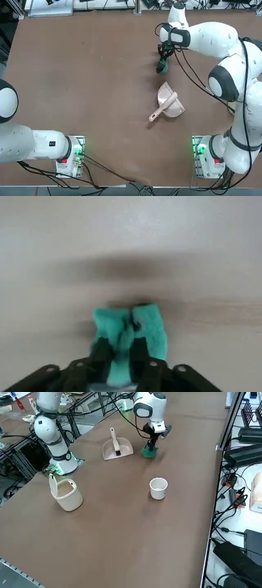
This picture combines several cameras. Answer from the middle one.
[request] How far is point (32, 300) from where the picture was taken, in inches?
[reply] 8.5 inches.
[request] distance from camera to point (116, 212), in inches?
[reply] 6.9 inches.
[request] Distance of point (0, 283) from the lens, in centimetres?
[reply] 21.1 centimetres.
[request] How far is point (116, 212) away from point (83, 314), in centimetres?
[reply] 13.5 centimetres.
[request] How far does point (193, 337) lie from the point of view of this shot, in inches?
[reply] 8.5 inches.
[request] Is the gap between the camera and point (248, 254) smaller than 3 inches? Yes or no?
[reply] No.
